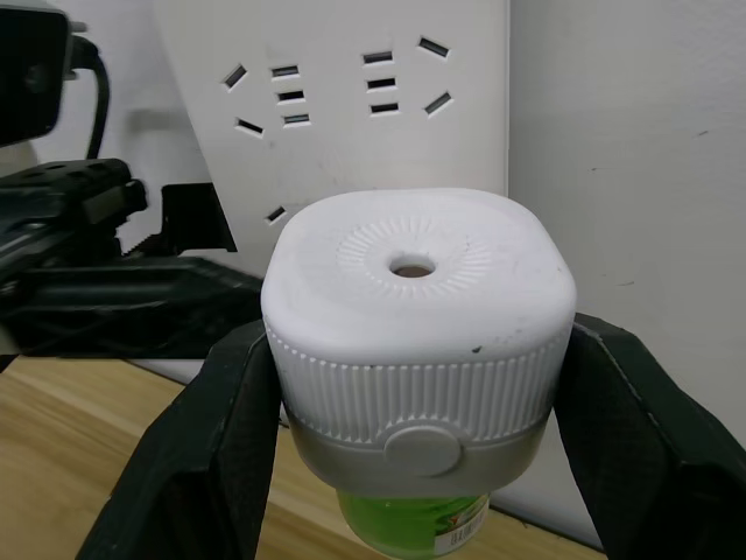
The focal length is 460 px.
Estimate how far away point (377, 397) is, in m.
0.072
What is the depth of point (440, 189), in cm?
10.7
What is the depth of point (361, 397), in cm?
7.2
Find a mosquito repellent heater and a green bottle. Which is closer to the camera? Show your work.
Mosquito repellent heater: at (416, 309), depth: about 7.2 cm
Green bottle: at (414, 513), depth: about 9.7 cm
Comparison: 7.2 < 9.7
Closer: mosquito repellent heater
